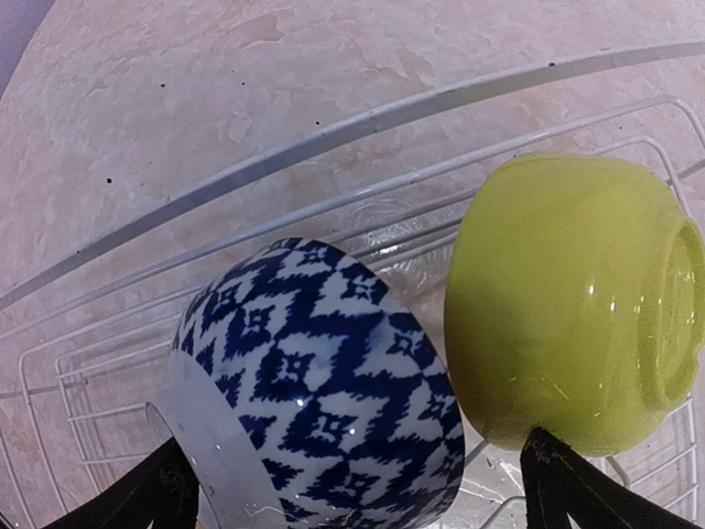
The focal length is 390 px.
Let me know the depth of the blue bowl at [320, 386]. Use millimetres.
About 82 millimetres.
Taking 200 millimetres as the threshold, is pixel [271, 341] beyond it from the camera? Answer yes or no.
no
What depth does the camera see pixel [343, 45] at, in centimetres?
Close to 21.8 centimetres.
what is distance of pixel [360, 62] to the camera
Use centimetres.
I'd estimate 21.5 centimetres.
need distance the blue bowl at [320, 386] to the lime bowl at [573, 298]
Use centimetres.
I get 6.2 centimetres.
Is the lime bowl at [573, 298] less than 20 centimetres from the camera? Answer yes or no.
yes
